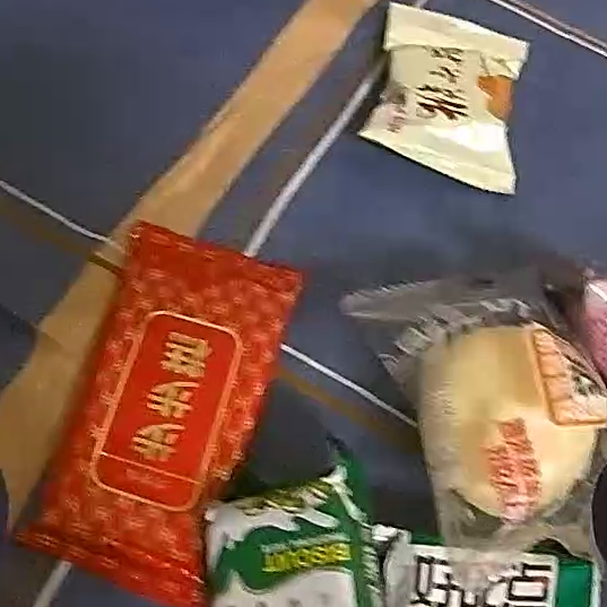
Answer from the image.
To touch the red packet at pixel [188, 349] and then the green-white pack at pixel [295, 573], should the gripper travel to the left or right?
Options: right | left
right
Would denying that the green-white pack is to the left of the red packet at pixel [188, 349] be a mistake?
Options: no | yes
no
